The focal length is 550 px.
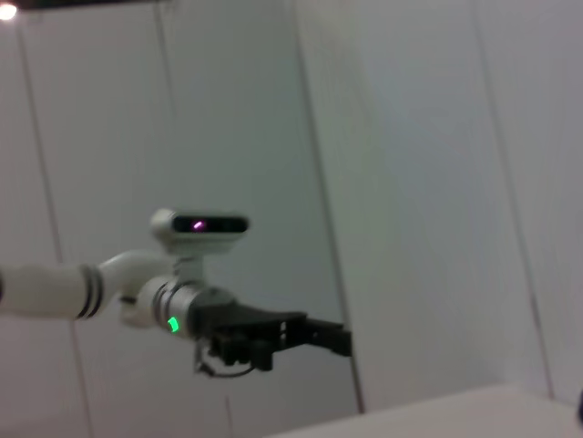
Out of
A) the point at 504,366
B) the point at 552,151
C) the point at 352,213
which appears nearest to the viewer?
the point at 552,151

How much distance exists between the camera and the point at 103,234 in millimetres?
1499

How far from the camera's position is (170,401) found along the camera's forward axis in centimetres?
151.6

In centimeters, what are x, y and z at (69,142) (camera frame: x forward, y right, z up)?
(149.5, -61.3, 21.0)

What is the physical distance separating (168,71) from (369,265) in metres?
0.778

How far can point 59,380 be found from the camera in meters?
1.490

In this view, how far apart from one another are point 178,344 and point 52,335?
1.083 feet

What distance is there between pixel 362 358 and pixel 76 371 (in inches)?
30.13

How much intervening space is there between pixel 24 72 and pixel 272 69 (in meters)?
0.664

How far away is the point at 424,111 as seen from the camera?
94.1cm

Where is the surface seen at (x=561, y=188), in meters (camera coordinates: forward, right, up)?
(0.692, 0.328, 0.041)

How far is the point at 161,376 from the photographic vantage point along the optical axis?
1513 mm

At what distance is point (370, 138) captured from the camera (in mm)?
1147

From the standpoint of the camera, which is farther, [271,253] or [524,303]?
[271,253]

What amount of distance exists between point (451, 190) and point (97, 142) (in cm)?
100.7

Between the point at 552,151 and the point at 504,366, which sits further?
the point at 504,366

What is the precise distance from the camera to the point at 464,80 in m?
0.825

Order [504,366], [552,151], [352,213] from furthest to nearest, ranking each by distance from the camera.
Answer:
[352,213] > [504,366] > [552,151]

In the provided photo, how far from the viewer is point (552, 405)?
0.772 meters

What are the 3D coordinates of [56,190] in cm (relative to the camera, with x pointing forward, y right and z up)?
(148.8, -64.6, 8.3)

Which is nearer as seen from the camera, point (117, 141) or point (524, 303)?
point (524, 303)

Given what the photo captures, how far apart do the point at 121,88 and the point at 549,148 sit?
1.173 m

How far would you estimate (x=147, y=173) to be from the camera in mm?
1513
